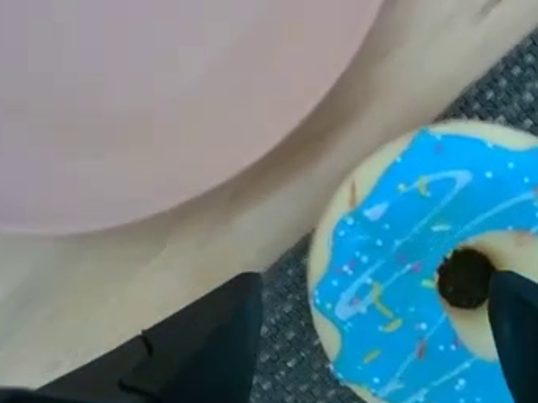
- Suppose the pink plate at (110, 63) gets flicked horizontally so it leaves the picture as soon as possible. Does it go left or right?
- left
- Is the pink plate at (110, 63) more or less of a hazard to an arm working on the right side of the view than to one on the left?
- less
